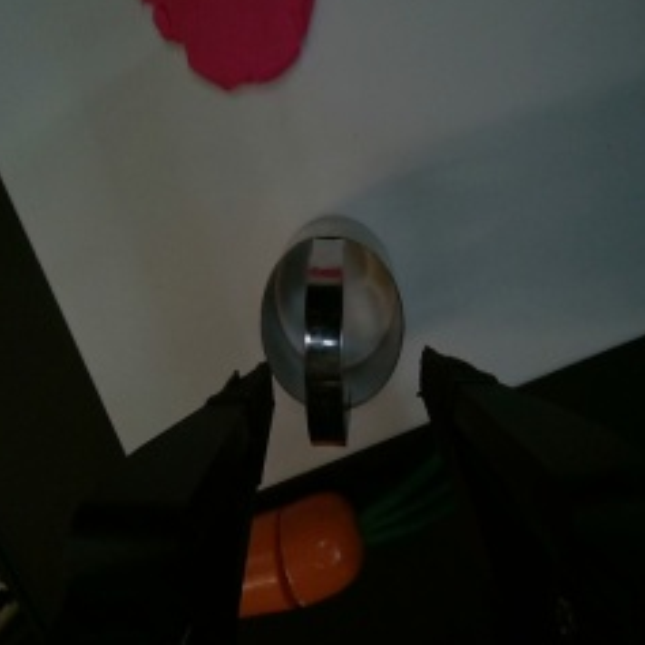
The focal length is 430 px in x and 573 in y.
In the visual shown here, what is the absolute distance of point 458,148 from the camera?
17.4 cm

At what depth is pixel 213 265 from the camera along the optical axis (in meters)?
0.191

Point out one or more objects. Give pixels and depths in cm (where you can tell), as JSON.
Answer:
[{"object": "cutter", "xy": [330, 319]}, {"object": "orange carrot toy", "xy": [303, 559], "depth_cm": 19.5}]

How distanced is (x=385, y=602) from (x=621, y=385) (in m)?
0.144

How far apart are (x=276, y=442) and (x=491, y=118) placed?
0.145m

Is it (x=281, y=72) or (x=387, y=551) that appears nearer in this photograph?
(x=281, y=72)

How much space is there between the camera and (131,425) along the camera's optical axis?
0.214 metres

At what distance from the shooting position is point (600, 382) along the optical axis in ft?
0.637

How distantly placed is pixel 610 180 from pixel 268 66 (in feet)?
0.472

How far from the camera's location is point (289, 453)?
0.211 m

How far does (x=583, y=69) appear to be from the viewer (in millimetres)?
164

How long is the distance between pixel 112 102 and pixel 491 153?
0.516 ft

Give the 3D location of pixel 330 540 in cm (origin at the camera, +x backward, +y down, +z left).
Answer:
(-19.6, 7.6, -0.4)

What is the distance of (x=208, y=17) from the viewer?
16.7 cm

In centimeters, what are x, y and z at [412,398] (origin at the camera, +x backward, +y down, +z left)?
(-20.1, 2.7, -4.2)

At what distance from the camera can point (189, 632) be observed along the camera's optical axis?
0.245 feet

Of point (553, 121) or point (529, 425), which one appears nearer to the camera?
point (529, 425)

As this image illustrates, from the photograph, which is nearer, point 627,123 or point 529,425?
point 529,425
